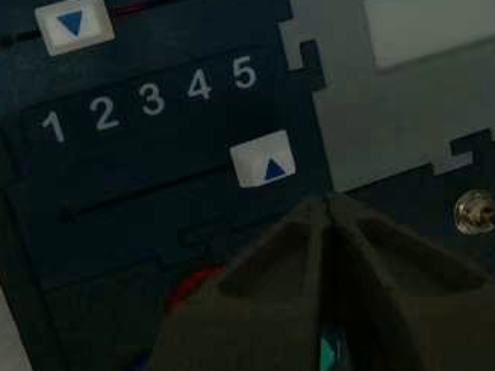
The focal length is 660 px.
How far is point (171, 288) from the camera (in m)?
0.214
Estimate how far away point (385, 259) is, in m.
0.103
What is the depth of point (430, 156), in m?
0.232
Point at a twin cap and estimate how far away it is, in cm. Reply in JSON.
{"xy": [71, 23], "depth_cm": 17.8}
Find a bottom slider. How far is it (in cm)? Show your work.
Pixel: (262, 164)
Edges: (235, 169), (291, 151)
Size in pixels = sqrt((291 - 235)**2 + (169 - 151)**2) = 59 px
Actual size ~ 1.8 cm
Distance from the camera = focal length * actual size / size in pixels = 660 * 1.8 / 59 = 20.1 cm
